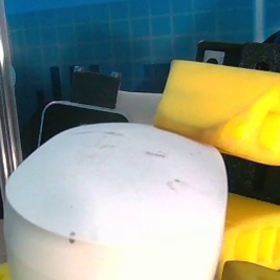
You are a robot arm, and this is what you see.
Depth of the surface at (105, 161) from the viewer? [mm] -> about 72 mm
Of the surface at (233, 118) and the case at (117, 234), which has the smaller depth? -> the case at (117, 234)
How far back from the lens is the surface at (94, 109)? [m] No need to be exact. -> about 0.18 m
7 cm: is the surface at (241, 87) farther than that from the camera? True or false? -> true
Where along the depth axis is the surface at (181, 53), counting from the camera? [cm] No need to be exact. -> about 68 cm
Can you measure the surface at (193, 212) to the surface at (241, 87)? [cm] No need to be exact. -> about 5 cm
